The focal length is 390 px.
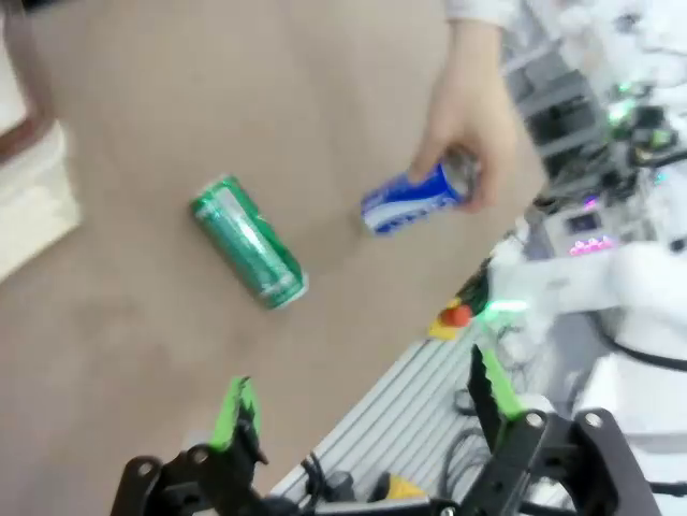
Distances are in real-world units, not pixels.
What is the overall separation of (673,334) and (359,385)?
551 mm

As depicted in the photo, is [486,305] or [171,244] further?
[486,305]

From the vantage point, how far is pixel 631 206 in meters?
2.196

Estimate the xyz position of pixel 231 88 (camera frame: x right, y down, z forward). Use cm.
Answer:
(-13.4, -20.9, 41.5)

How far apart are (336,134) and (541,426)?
45.9cm

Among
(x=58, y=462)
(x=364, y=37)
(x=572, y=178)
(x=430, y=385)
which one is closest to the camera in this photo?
(x=58, y=462)

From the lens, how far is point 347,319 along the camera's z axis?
46.7 cm

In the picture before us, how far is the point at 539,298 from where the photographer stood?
720 millimetres

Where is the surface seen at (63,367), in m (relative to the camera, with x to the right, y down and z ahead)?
(-0.260, 0.095, 0.286)

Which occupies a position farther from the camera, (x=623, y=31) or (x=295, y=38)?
(x=623, y=31)

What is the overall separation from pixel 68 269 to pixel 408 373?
0.573 m

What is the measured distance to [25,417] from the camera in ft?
0.829

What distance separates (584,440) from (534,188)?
798 mm

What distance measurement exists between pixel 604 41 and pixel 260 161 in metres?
2.836

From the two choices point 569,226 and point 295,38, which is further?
point 569,226

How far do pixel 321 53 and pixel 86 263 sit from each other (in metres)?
0.409

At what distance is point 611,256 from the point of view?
0.574 meters

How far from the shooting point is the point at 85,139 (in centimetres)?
31.8

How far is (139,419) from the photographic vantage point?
318 mm

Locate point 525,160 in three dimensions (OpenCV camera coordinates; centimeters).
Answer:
(39.7, -22.8, 76.9)

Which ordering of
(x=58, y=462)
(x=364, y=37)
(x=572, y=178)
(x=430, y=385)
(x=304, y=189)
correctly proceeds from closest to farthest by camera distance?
1. (x=58, y=462)
2. (x=304, y=189)
3. (x=364, y=37)
4. (x=430, y=385)
5. (x=572, y=178)

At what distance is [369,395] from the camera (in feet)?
2.084

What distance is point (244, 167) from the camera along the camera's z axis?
41.5cm
